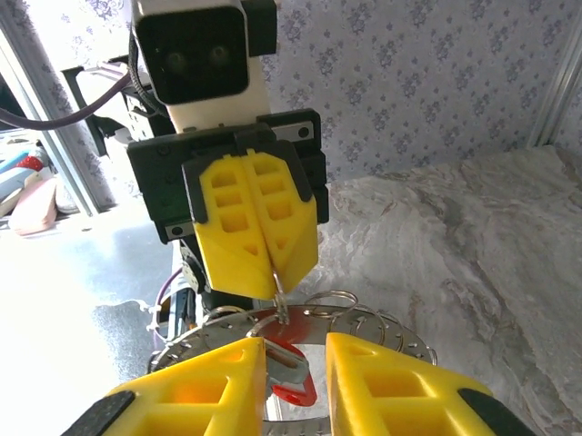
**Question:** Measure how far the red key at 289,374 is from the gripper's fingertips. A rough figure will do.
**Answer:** 41 millimetres

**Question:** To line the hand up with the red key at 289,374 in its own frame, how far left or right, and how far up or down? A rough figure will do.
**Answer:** 2 millimetres left / 34 millimetres down

